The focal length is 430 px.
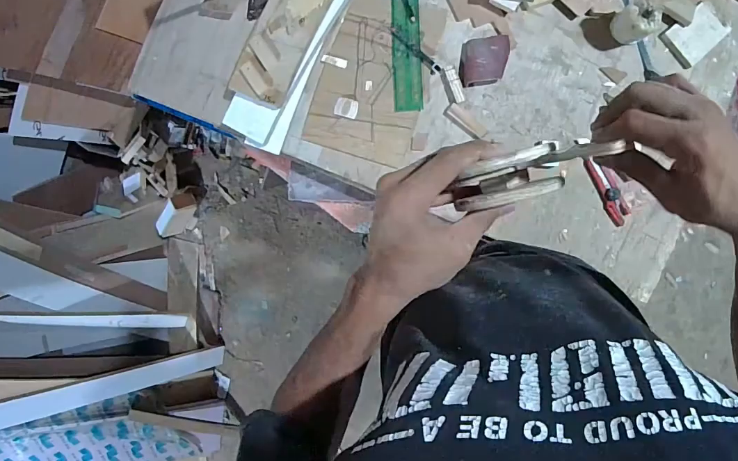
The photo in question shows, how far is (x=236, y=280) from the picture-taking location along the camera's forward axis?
5.353ft

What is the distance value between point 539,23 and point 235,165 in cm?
122.6

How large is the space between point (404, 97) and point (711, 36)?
57.2 cm

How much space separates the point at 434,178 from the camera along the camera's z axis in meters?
0.286

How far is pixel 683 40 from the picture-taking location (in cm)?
53.6

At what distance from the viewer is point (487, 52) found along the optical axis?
617 millimetres

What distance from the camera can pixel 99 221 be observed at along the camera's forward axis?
4.453 ft

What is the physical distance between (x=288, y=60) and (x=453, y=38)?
0.899 ft

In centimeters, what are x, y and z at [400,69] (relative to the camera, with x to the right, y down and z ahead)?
(4.0, -26.3, 66.9)

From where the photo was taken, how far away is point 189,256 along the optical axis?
1646mm

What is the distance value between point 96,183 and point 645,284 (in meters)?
1.722

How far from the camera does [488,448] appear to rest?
195 mm

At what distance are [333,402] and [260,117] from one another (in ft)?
1.681

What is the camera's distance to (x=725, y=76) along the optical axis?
0.547 m

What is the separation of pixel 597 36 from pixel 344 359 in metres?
0.647

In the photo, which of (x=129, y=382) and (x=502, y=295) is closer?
(x=502, y=295)

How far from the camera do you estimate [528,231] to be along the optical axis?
0.670 m

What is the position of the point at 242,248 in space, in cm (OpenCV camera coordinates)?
(-49.7, 6.3, 161.3)

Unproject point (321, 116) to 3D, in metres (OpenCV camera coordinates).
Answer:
(-0.087, -0.191, 0.710)
